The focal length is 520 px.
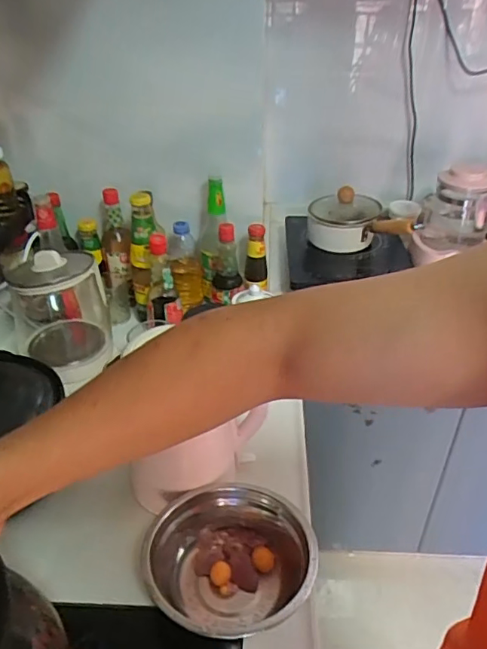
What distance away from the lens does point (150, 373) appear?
0.367 metres

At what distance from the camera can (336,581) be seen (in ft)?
4.782

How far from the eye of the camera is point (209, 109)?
1.089 metres

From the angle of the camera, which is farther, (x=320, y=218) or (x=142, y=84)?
(x=320, y=218)

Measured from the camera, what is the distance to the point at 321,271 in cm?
115.2

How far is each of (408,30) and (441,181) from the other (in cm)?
59.8

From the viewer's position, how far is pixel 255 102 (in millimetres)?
1195

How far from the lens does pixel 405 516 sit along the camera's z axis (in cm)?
132.6

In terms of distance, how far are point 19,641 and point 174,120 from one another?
3.214ft

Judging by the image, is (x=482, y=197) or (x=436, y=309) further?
(x=482, y=197)

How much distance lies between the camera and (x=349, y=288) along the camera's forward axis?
366 mm

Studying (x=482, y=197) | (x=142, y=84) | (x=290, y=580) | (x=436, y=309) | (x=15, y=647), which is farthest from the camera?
(x=482, y=197)

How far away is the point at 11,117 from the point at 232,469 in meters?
0.766

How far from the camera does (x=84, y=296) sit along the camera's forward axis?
89.0cm

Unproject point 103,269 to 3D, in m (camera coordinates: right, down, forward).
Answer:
(-0.293, -0.115, 1.081)

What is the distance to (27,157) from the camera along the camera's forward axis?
3.561 ft

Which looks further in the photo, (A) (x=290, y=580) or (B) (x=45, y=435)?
(A) (x=290, y=580)

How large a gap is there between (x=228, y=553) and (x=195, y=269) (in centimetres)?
59.7

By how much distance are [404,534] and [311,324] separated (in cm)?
119.1

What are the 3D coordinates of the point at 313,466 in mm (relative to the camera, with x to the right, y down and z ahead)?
(166, 340, 1231)

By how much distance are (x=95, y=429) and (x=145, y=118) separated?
2.908 feet

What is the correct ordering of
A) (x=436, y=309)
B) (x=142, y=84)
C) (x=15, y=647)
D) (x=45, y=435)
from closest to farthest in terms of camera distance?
(x=436, y=309)
(x=45, y=435)
(x=15, y=647)
(x=142, y=84)

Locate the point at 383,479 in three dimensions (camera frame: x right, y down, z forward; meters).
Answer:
(0.343, 0.380, 1.263)
